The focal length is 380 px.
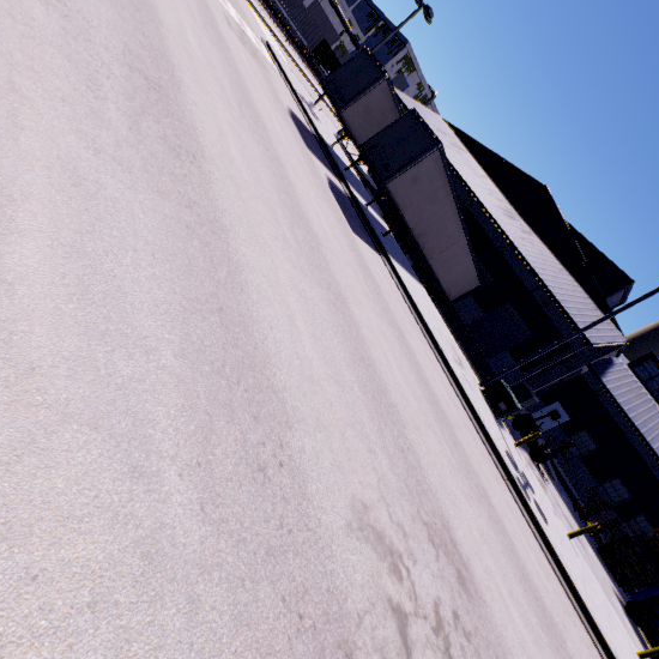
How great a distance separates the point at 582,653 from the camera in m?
9.12

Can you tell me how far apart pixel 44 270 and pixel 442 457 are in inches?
314

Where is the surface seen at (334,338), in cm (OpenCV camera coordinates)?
(12, 15, 719)

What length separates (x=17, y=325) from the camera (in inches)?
107

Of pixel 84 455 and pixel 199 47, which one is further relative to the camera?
pixel 199 47

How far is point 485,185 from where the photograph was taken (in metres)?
26.7

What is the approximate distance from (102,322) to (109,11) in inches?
279

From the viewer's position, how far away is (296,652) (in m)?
3.09

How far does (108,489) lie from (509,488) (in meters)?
12.7

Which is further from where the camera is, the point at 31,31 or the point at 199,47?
the point at 199,47

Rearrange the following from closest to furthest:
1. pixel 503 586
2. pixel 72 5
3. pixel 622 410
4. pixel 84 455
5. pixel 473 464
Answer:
1. pixel 84 455
2. pixel 72 5
3. pixel 503 586
4. pixel 473 464
5. pixel 622 410

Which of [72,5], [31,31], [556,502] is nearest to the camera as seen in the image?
[31,31]

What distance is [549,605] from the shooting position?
902 centimetres

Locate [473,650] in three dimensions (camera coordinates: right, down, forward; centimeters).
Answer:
(195, 428, 522)

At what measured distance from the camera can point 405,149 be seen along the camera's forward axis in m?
15.7

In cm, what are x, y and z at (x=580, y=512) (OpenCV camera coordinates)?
(1641, 1186, 2462)

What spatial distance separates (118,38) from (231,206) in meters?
3.45

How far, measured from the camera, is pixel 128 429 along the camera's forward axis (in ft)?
9.71

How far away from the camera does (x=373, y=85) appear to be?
56.5 ft

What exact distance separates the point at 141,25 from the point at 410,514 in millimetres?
10592

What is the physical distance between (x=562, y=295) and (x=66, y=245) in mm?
23245

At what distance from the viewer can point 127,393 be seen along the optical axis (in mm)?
3108

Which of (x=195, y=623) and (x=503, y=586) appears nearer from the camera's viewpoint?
(x=195, y=623)
